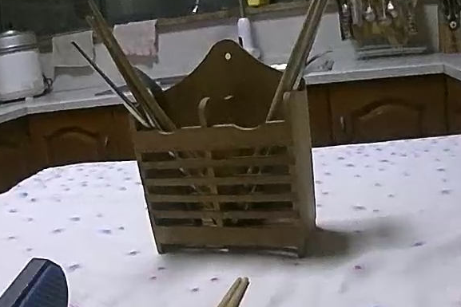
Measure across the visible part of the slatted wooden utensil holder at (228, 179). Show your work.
Physical size: about 18.6 cm
Edge pixels: (215, 46), (228, 248)
Apparent size = sqrt((228 - 215)^2 + (248 - 46)^2) = 202 px
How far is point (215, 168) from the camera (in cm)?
40.6
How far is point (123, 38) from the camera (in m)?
2.060
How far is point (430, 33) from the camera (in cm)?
181.9
